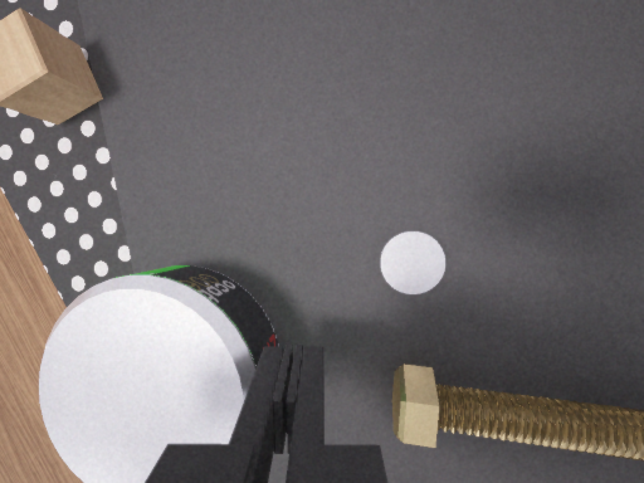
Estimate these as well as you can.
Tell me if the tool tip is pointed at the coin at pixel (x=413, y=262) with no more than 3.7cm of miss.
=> No.
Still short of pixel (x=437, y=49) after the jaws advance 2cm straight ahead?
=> Yes.
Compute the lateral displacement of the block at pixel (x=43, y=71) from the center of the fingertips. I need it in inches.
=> The TCP must translate sideways to align with the block at pixel (x=43, y=71), by 3.7in left.
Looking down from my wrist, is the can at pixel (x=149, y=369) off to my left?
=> Yes.
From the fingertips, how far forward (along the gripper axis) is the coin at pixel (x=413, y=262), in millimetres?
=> The along-axis distance from the fingertips to the coin at pixel (x=413, y=262) works out to 25mm.
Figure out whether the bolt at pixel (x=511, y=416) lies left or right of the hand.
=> Relative to the end effector, the bolt at pixel (x=511, y=416) falls on the right.
